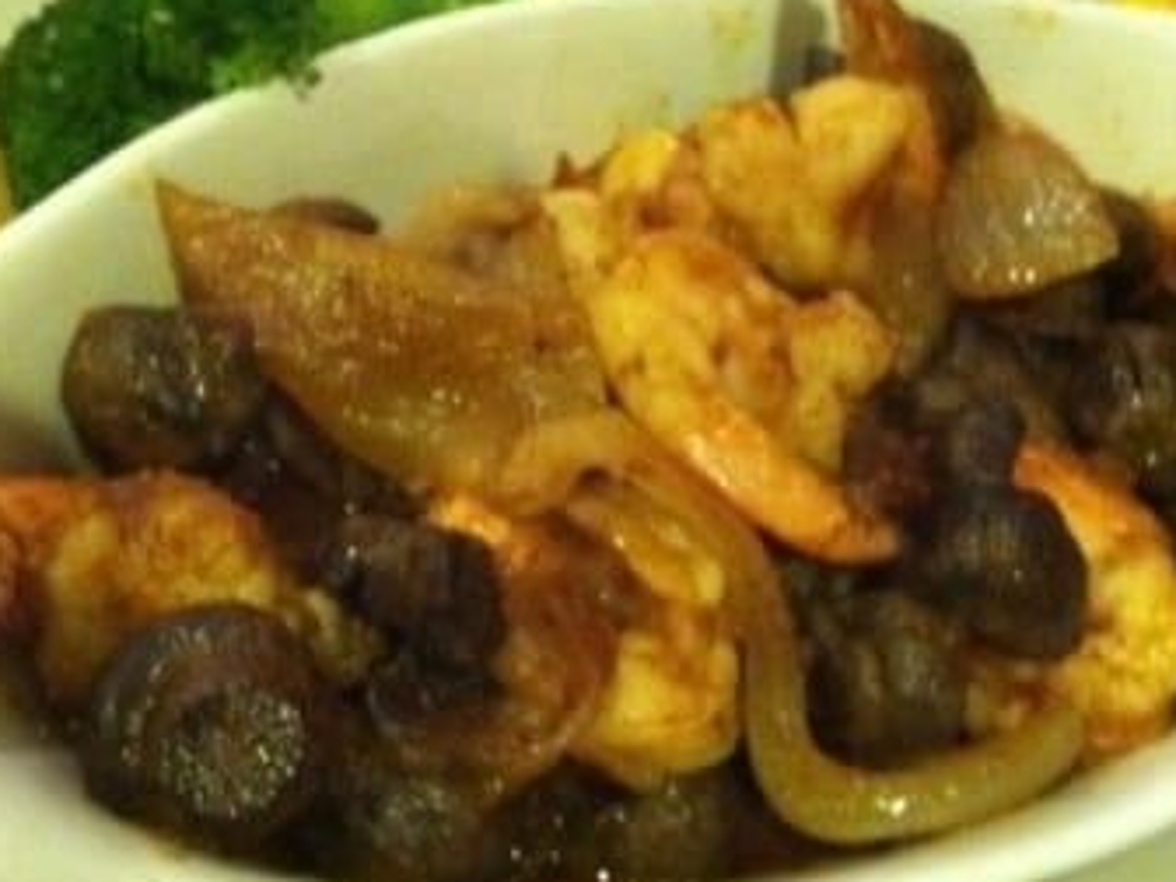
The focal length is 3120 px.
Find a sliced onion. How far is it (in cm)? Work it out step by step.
Pixel: (778, 666)
Edge pixels: (540, 428), (974, 820)
Apparent size = √((974 - 540)² + (820 - 428)²) = 585 px
Actual size ≈ 6.4 cm
Distance = focal length × actual size / apparent size = 3120 × 6.4 / 585 = 34.1 cm
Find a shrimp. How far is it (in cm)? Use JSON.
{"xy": [96, 572], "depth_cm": 33.3}
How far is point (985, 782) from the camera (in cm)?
34.0
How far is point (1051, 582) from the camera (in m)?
0.338
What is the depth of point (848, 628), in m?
0.344
